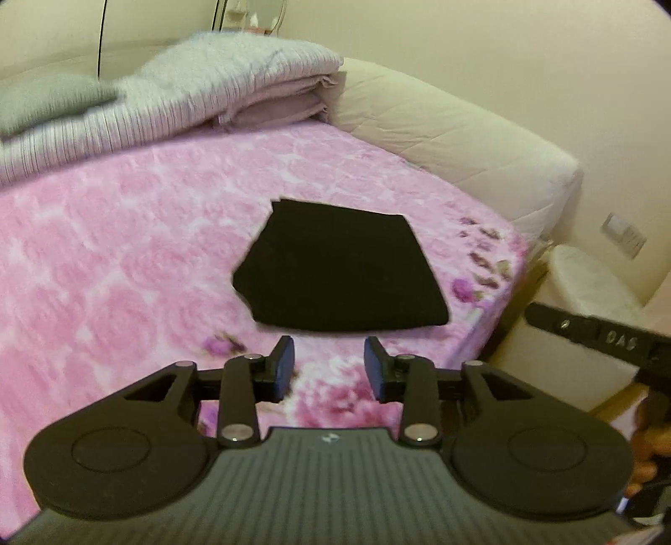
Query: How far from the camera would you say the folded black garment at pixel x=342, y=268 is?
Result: In this image, the depth of the folded black garment at pixel x=342, y=268 is roughly 40.8 centimeters.
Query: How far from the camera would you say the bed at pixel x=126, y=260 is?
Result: In this image, the depth of the bed at pixel x=126, y=260 is roughly 40.7 centimeters.
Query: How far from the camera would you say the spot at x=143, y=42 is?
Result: In this image, the depth of the spot at x=143, y=42 is roughly 144.0 centimeters.
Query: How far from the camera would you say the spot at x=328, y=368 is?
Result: In this image, the depth of the spot at x=328, y=368 is roughly 33.3 centimeters.
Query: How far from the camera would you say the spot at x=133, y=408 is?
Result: In this image, the depth of the spot at x=133, y=408 is roughly 6.0 centimeters.
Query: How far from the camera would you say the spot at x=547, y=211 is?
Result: In this image, the depth of the spot at x=547, y=211 is roughly 73.4 centimeters.
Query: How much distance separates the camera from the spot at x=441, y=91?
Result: The camera's distance to the spot at x=441, y=91 comes out to 87.1 centimeters.
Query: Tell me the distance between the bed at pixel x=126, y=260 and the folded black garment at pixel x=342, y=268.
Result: The estimated distance from the folded black garment at pixel x=342, y=268 to the bed at pixel x=126, y=260 is 32.8 centimeters.
